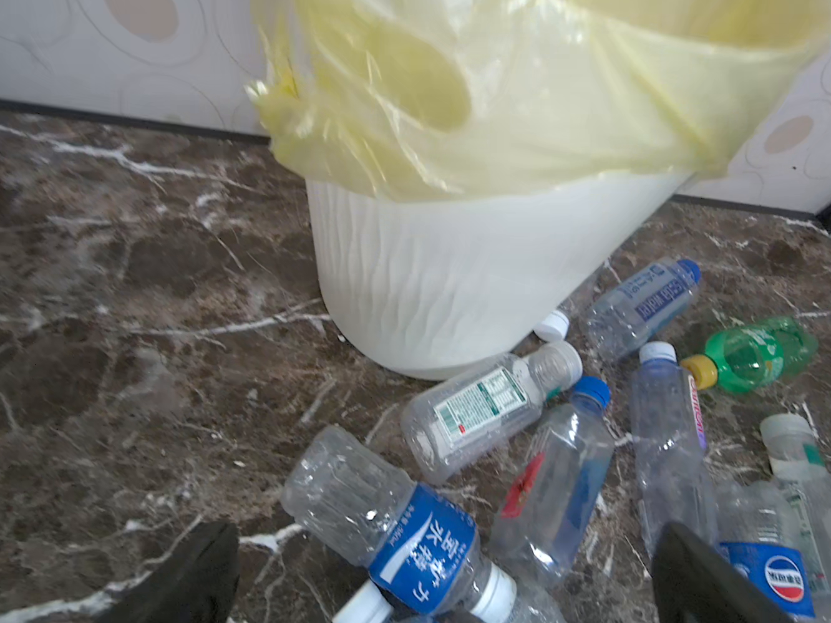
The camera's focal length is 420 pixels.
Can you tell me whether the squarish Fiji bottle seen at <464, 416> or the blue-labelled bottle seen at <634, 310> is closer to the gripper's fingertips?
squarish Fiji bottle
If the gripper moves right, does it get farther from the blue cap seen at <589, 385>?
no
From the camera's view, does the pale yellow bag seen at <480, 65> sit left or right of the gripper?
right
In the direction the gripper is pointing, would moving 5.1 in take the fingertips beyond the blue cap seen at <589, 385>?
no
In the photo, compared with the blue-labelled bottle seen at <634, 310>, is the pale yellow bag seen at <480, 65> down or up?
up
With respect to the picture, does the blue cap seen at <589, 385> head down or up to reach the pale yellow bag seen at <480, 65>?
up
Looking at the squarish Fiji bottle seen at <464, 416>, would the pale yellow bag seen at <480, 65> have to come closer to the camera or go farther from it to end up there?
farther
